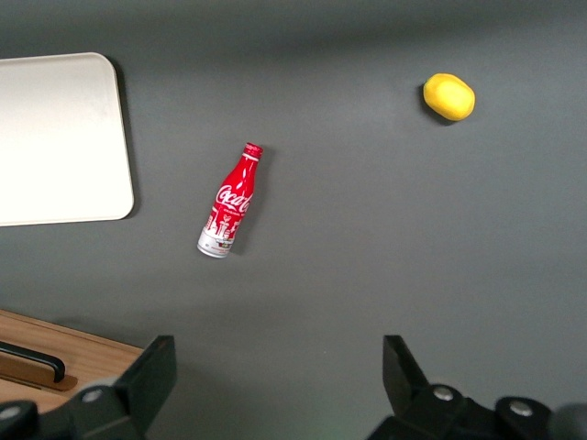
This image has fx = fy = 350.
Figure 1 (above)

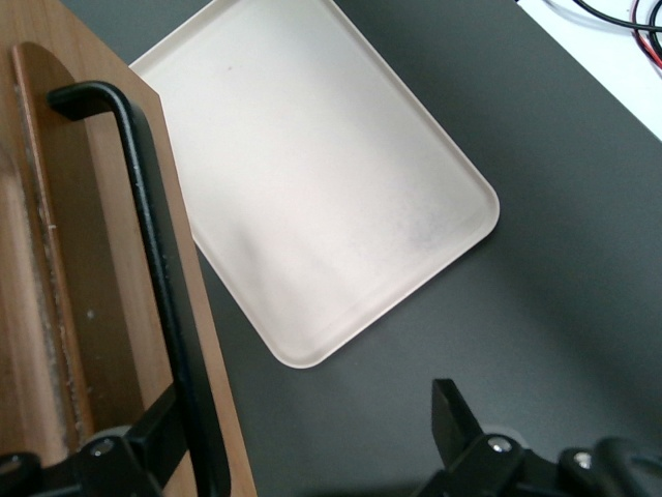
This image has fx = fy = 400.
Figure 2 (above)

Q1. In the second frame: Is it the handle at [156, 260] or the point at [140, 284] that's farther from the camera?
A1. the point at [140, 284]

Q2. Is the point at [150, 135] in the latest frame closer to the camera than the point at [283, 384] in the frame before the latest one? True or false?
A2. true

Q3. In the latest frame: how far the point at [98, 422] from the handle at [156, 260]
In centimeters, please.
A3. about 6 cm

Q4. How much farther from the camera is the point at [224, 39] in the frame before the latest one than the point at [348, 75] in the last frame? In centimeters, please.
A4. 12 cm

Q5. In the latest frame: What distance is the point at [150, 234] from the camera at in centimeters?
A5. about 13 cm

